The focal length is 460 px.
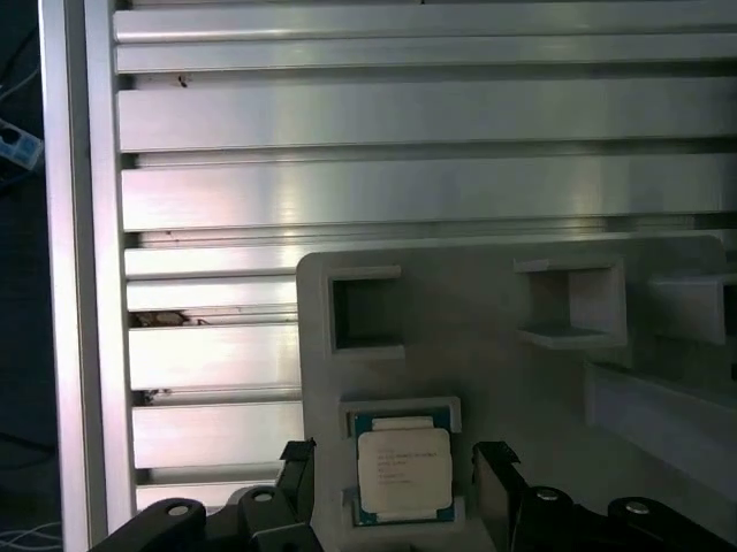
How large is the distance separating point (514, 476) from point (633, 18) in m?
0.239

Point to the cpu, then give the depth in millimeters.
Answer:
(402,469), 210 millimeters

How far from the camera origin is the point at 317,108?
228mm

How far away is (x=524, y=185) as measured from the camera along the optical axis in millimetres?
232

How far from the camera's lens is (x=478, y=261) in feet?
0.737

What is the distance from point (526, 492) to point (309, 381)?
0.430 ft

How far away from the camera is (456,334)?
0.224 m

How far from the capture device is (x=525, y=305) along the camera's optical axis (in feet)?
0.739

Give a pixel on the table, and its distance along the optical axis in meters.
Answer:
[403,115], 0.230 meters

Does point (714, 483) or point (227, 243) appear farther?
point (227, 243)

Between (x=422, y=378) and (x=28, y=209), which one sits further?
(x=28, y=209)

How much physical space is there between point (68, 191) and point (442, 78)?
0.642 feet

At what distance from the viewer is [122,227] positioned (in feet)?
0.747

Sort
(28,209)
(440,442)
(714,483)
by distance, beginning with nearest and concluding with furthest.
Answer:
(714,483) → (440,442) → (28,209)

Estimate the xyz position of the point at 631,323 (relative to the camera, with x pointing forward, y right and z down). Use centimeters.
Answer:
(22.8, 13.3, 2.1)

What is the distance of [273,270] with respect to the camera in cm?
22.9

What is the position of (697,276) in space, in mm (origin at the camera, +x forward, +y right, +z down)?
(202, 148, -2)

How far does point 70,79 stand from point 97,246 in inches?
3.29

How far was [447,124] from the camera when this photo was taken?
0.756 ft
